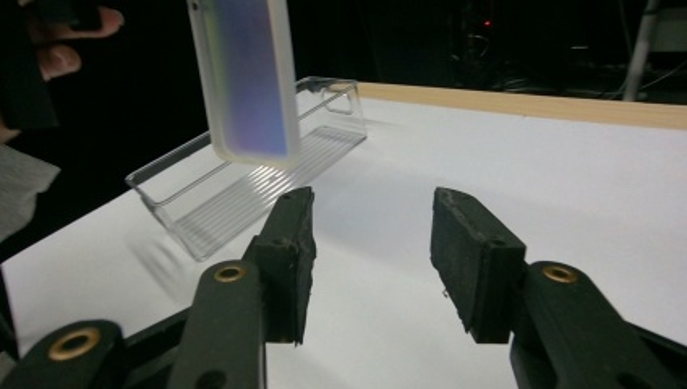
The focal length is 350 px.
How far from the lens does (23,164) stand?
0.239m

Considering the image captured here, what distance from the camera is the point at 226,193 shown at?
421mm

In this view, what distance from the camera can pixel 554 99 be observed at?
17.74 inches

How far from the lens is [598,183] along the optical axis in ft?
0.941

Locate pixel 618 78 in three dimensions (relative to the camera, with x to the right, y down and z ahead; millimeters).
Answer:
(1252, -524, 1589)

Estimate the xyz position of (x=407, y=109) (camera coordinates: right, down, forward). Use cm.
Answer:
(8.9, -11.7, 48.6)

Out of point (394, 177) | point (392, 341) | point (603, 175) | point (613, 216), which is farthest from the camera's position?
point (394, 177)

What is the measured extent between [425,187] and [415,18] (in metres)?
1.448

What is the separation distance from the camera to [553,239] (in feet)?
0.837

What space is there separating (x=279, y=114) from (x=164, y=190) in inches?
8.66

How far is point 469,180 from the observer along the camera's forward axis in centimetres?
33.1

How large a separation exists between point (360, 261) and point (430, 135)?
20.2 cm

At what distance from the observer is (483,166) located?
343 millimetres

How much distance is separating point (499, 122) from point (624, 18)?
5.030ft

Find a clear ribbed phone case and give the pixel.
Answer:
(243, 190)

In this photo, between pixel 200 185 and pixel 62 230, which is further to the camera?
pixel 62 230

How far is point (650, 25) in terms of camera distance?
1243mm

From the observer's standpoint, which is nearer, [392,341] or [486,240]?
[486,240]
